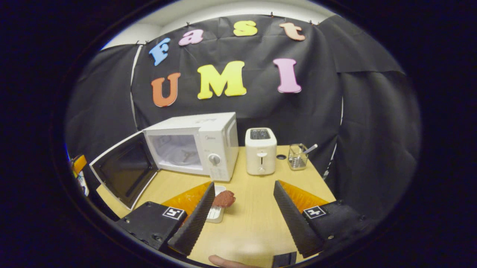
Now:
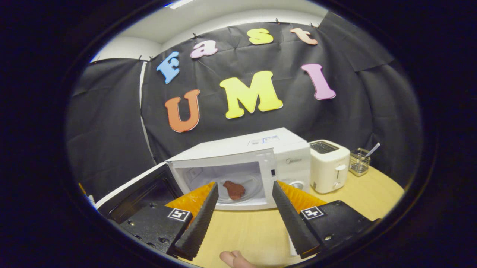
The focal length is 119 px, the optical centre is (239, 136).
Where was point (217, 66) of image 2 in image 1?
[198, 53]
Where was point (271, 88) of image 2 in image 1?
[239, 76]
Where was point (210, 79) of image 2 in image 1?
[190, 65]
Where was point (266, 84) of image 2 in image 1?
[236, 72]
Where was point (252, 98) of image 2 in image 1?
[221, 83]
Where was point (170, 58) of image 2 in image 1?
[162, 43]
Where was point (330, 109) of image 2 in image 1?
[294, 103]
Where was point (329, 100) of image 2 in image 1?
[294, 94]
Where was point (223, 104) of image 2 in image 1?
[197, 86]
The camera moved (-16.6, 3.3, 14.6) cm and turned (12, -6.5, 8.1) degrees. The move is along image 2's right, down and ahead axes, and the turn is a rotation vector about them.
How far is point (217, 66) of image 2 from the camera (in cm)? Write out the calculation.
In image 1: (198, 53)
Lens distortion: too large to triangulate
Depth ≈ 71.1 cm
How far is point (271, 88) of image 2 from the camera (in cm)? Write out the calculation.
In image 1: (239, 76)
Lens distortion: too large to triangulate
Depth ≈ 67.4 cm
